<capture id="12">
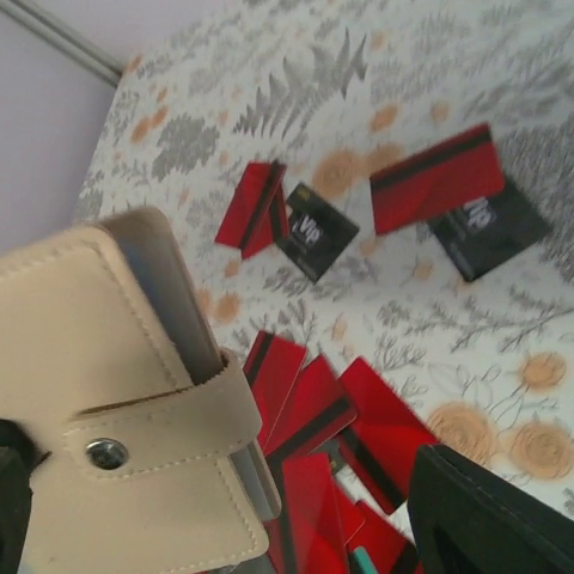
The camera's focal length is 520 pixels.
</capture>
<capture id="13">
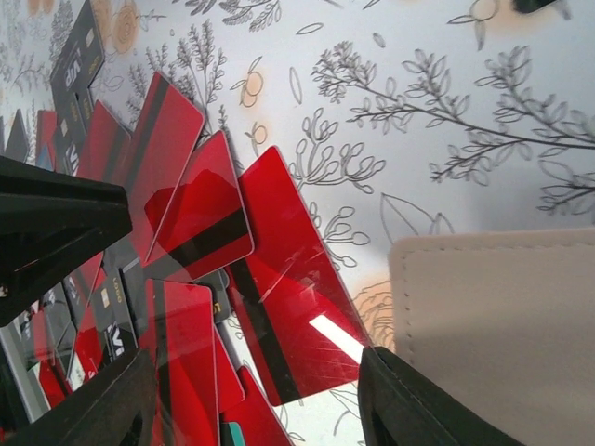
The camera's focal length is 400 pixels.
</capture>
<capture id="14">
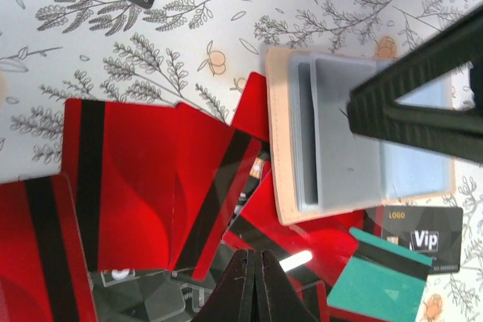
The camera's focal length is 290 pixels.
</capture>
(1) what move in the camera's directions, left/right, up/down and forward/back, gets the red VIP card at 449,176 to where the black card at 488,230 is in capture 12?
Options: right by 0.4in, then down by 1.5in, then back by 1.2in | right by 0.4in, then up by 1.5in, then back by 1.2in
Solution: right by 0.4in, then down by 1.5in, then back by 1.2in
